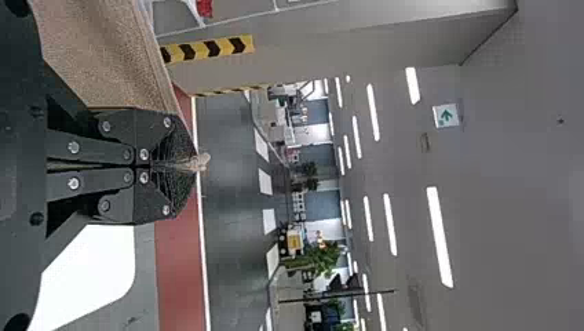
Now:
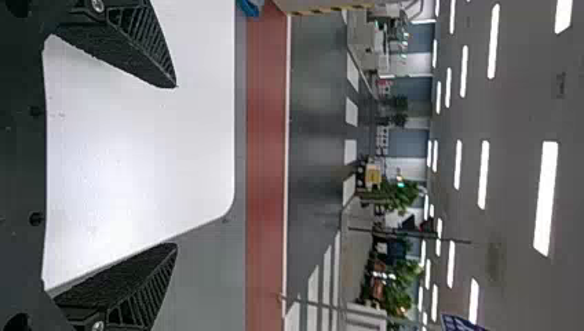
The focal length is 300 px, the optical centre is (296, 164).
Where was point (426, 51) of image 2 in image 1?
[324, 122]
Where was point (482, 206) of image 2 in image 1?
[395, 252]
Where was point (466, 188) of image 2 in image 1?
[379, 239]
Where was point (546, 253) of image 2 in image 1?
[451, 284]
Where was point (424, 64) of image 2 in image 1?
[324, 132]
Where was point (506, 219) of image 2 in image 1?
[416, 262]
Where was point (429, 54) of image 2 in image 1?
[326, 124]
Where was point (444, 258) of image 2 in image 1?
[375, 313]
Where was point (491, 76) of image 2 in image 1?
[377, 139]
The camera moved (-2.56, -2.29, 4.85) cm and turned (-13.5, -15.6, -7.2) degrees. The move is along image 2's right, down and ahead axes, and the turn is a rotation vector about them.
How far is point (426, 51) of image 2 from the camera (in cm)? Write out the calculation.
Same point in image 1: (324, 122)
Lens distortion: small
Corrected for the turn = (324, 122) rotated by (13.5, 15.6, 7.2) degrees = (427, 50)
Parallax in x = 427 - 426 = 1 px, too small to triangulate
Depth ~ 1334.3 cm
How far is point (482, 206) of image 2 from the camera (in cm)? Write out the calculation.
Same point in image 1: (395, 252)
Lens distortion: small
Corrected for the turn = (395, 252) rotated by (13.5, 15.6, 7.2) degrees = (480, 203)
Parallax in y = 203 - 206 = -3 px, too small to triangulate
Depth ~ 558.9 cm
